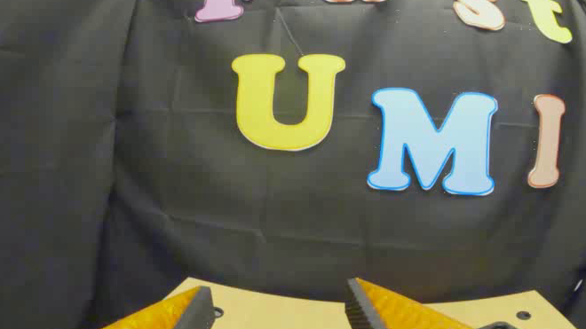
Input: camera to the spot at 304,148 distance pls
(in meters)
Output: Approximately 0.912m.
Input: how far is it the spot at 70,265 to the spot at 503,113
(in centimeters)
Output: Approximately 169.5cm.
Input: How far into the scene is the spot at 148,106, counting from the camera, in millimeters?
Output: Approximately 959mm.
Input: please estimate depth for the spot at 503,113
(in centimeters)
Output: Approximately 77.0cm.
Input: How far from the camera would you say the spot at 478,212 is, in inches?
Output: Approximately 31.6in.
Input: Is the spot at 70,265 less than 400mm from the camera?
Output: No.
